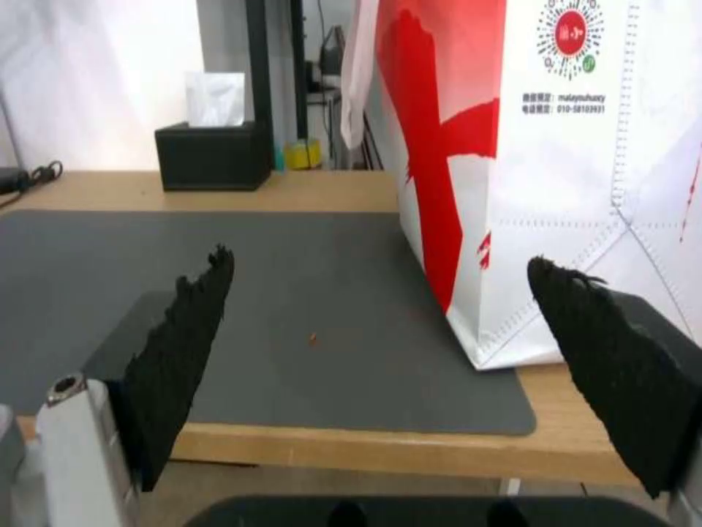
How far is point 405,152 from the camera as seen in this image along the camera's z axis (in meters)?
0.34

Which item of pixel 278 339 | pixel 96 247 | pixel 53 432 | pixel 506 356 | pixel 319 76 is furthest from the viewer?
pixel 319 76

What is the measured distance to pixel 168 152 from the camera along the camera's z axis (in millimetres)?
720

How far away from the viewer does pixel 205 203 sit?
68.1 centimetres

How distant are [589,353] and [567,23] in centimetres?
21.6

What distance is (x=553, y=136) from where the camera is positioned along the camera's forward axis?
25.3 cm

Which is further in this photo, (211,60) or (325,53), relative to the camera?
(325,53)

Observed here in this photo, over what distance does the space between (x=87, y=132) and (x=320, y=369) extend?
92.4 centimetres

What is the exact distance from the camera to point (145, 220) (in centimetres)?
60.4

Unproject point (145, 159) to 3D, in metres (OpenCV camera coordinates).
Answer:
(-0.529, -0.199, 0.902)

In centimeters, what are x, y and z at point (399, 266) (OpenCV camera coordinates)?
(6.0, 0.2, 46.8)

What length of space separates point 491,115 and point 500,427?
17.1 centimetres

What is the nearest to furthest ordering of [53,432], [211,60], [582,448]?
[53,432] < [582,448] < [211,60]

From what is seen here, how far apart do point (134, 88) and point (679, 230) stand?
102.0cm

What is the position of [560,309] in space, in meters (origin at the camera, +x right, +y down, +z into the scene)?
(0.062, 0.010, 0.106)

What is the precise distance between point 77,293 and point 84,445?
462 millimetres

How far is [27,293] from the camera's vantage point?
16.55 inches

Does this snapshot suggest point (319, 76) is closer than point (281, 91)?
No

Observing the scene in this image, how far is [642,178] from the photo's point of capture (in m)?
0.26

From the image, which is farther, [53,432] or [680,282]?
[680,282]

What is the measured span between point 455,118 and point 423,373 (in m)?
0.16

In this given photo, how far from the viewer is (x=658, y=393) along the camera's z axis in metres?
0.08

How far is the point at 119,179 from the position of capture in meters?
0.83
